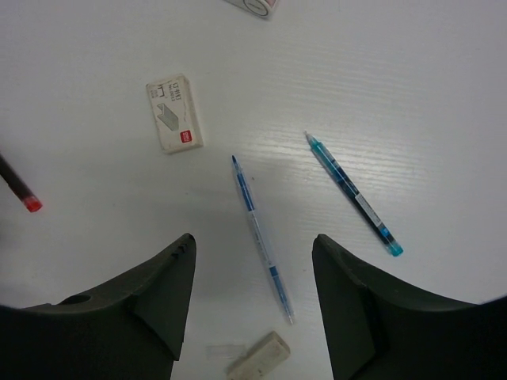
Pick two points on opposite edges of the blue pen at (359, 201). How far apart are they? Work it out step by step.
Actual size ≈ 12.2 cm
Opposite edges: (305, 131), (399, 254)
Size in the image = √((399 − 305)² + (254 − 131)²) = 155 px
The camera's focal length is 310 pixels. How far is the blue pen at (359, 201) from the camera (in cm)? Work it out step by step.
Depth = focal length × actual size / size in the image = 310 × 12.2 / 155 = 24.4 cm
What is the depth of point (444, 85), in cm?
23.9
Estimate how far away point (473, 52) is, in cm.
23.6
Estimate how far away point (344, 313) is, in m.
0.095
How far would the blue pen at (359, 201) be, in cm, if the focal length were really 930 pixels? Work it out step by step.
Depth = focal length × actual size / size in the image = 930 × 12.2 / 155 = 73.2 cm
